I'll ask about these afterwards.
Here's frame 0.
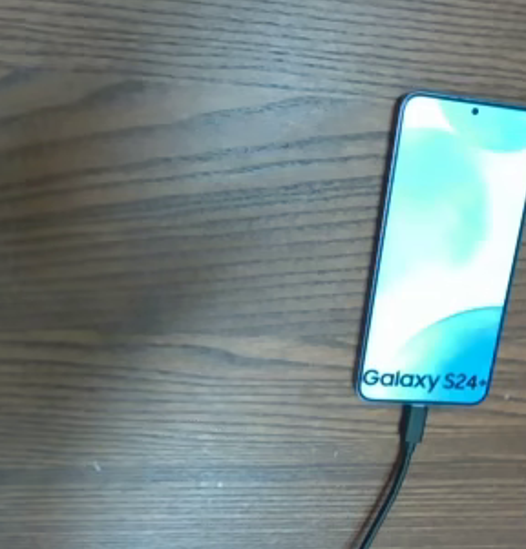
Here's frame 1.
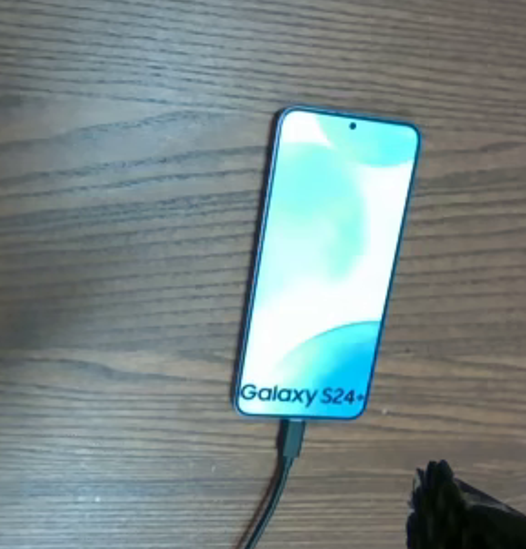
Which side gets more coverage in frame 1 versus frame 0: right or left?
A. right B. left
A
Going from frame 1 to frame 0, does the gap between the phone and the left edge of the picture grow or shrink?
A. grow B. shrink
A
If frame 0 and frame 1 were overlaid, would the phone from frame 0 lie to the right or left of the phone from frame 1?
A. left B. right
B
